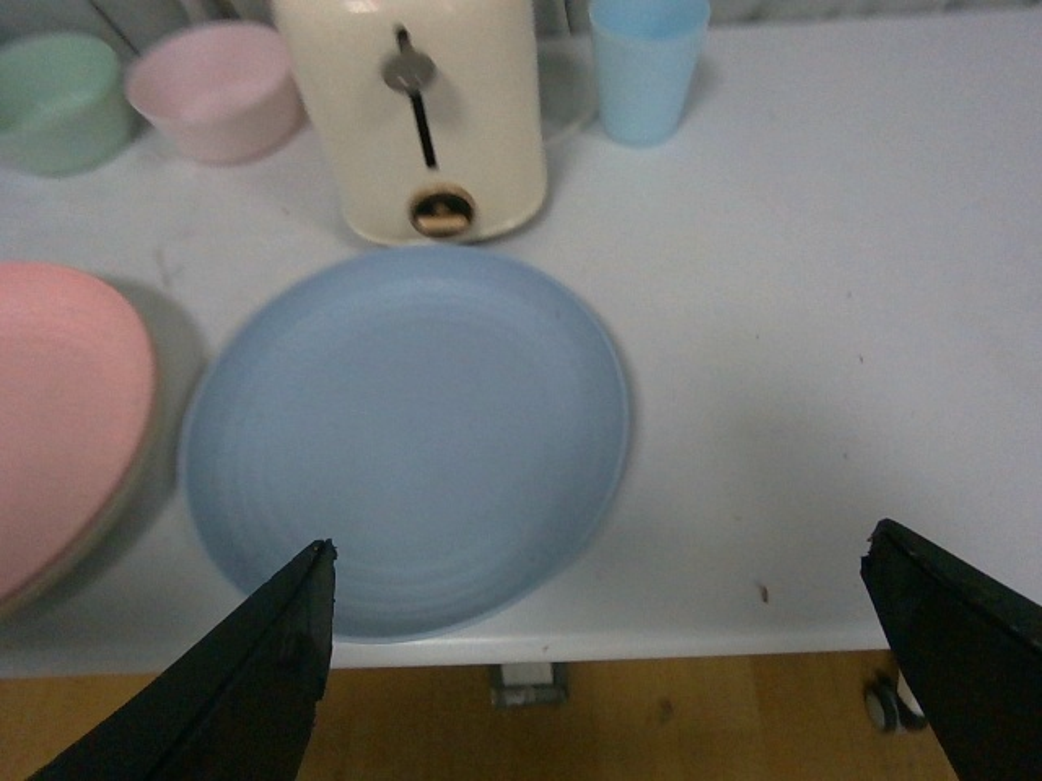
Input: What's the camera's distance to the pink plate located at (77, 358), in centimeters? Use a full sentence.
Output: The pink plate located at (77, 358) is at a depth of 38.7 cm.
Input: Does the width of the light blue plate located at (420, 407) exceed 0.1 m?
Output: Yes
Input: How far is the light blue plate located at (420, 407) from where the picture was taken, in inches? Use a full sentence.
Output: The light blue plate located at (420, 407) has a depth from the camera of 14.2 in.
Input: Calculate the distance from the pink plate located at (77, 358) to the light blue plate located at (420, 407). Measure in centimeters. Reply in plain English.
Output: Straight-line distance, the pink plate located at (77, 358) to the light blue plate located at (420, 407): 21.5 cm.
